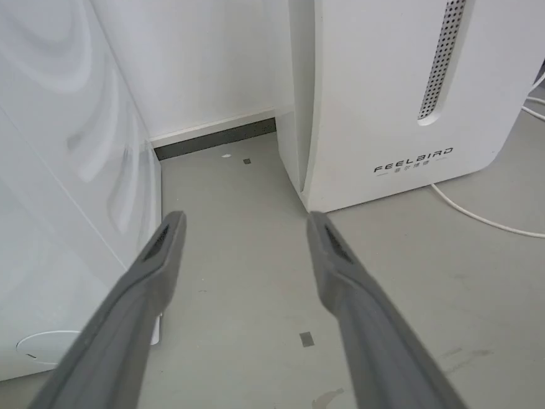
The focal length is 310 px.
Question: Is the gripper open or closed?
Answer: The gripper is open, with its two fingers apart.

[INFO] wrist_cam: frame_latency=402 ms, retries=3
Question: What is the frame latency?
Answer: 402 ms

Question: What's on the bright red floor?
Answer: The floor is grey, not red, and it has a few small dark square marks on it.

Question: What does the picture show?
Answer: Two gripper fingers point over a floor toward a gap between white objects, one of them labelled FEELBIRD.

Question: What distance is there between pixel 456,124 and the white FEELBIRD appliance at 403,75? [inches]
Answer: approximately 6.2 inches

